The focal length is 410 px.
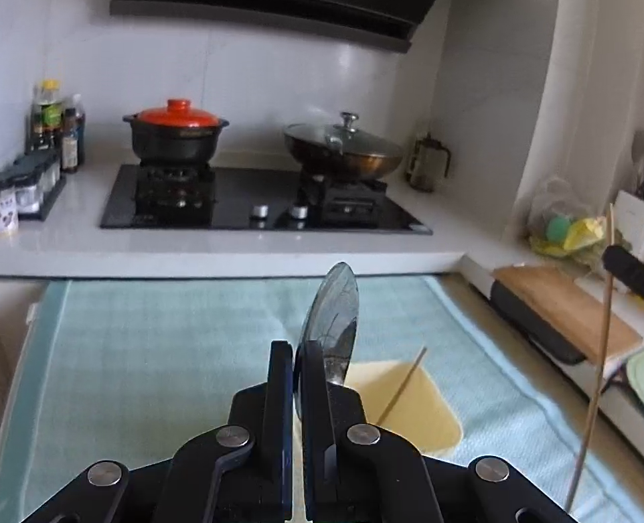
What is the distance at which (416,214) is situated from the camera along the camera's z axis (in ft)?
3.615

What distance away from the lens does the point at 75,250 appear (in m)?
0.618

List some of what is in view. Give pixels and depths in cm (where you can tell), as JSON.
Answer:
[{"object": "cream utensil holder", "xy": [419, 413], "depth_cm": 40.9}, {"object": "wooden cutting board", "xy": [563, 306], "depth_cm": 71.7}, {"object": "wok", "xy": [342, 148]}, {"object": "red-lidded pot", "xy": [175, 132], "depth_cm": 80.4}, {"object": "metal spoon", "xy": [332, 313]}, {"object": "light blue mat", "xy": [161, 373], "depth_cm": 51.0}]

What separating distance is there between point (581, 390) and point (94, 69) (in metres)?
1.382

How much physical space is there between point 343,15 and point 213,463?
1202 mm

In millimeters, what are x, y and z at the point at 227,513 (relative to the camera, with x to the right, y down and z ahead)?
(-17, 49, 68)

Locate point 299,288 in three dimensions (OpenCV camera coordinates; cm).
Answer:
(-4.1, 4.9, 75.7)

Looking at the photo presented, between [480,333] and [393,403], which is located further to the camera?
[480,333]

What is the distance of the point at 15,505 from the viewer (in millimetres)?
274

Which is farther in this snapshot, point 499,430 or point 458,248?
point 458,248

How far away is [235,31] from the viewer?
1.034 m

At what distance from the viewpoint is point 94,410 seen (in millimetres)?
425

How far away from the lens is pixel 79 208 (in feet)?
2.500

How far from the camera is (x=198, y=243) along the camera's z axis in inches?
28.81

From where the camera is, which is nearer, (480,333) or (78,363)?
(78,363)

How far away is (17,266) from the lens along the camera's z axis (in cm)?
58.3

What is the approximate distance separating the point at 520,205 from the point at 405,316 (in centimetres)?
54.8

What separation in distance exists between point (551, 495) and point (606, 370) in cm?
26.1
